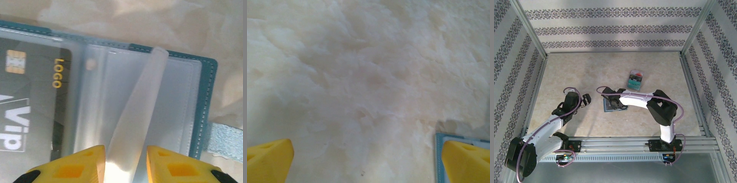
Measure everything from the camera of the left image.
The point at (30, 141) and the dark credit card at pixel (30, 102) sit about 2.1 centimeters from each other.
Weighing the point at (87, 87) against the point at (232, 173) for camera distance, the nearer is the point at (87, 87).
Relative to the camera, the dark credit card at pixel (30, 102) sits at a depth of 8.5 centimeters.
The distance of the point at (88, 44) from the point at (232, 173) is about 13.9 centimeters.
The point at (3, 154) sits 8.6 centimeters from the camera.
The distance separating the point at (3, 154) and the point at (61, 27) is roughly 7.4 centimeters.
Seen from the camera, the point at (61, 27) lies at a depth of 9.2 centimeters.
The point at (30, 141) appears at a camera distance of 8.7 centimeters.
